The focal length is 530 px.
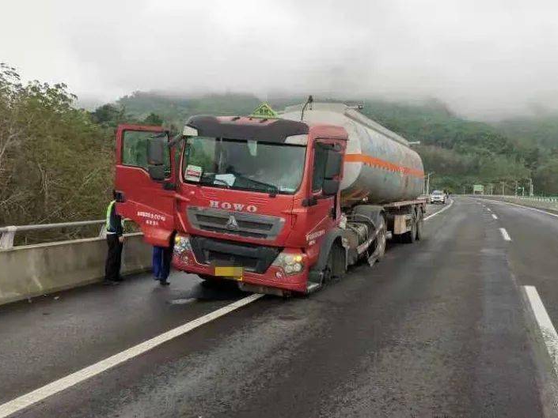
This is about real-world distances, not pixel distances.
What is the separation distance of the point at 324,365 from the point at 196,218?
131 inches

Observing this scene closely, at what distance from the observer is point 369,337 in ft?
19.7

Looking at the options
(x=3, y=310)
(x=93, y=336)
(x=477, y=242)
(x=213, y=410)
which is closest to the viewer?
(x=213, y=410)

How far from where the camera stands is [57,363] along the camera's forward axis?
4881mm

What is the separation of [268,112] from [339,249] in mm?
2700

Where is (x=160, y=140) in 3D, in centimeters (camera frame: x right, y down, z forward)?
(-165, -96, 738)

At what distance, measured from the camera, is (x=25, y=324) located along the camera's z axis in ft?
20.5

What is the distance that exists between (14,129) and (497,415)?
12547mm

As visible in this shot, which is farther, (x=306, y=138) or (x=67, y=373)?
(x=306, y=138)

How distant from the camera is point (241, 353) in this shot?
17.3 feet

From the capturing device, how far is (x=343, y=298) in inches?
320

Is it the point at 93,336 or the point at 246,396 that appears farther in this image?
the point at 93,336

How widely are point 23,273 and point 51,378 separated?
364 centimetres

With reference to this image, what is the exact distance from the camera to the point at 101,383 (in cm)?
436

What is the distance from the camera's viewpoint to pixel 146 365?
483 centimetres

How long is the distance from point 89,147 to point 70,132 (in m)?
2.13

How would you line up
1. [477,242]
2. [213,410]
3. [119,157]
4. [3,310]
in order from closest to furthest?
[213,410]
[3,310]
[119,157]
[477,242]

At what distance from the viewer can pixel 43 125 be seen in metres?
15.8

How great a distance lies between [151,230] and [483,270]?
688 centimetres

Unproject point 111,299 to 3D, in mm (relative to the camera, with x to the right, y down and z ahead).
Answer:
(-2442, 1324, 7718)

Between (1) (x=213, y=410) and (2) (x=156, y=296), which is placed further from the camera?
(2) (x=156, y=296)

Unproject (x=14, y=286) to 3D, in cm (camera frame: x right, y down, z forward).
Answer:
(-373, 109, 746)

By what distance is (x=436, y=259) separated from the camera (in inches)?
507
